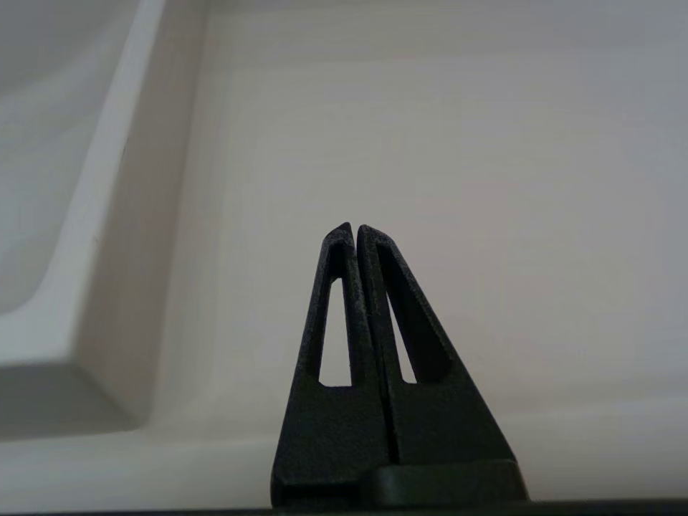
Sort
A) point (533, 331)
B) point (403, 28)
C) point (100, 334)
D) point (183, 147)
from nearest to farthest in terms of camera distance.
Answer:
1. point (100, 334)
2. point (533, 331)
3. point (183, 147)
4. point (403, 28)

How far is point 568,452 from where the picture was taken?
183 mm

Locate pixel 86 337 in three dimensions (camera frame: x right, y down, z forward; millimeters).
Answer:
(-91, 28, 158)

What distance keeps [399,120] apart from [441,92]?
4.1 cm

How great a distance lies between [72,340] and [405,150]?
0.208 m

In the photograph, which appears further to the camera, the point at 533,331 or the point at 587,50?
the point at 587,50

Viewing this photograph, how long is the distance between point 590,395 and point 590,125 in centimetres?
17.8

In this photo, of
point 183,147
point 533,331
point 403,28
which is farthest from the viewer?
point 403,28

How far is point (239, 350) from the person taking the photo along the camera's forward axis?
0.214 meters

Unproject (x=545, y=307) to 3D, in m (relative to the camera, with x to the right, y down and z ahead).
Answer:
(0.095, 0.023, 0.222)

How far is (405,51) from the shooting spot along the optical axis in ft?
1.128

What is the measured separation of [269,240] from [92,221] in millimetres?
93

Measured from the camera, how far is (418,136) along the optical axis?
292 millimetres

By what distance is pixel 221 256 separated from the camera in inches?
9.65

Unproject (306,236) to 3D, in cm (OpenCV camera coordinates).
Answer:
(-2.1, -1.2, 25.0)

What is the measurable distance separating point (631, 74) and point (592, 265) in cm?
17.2

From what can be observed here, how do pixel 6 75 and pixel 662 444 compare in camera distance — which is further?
pixel 6 75

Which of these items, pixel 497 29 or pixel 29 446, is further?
pixel 497 29

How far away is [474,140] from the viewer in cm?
28.8

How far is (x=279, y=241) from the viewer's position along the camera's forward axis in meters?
0.248

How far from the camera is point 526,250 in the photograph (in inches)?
9.47

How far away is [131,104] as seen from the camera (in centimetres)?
21.8

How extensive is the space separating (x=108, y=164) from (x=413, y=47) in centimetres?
24.6
